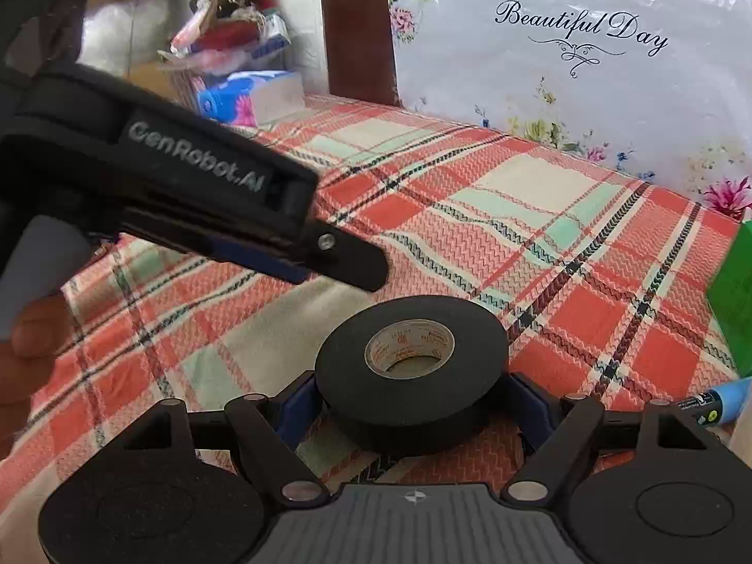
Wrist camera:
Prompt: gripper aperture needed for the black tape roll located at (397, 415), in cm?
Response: 5.7

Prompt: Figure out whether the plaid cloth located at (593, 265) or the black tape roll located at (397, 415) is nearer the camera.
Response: black tape roll

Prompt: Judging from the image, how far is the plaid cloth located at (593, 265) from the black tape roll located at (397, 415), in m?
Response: 0.147

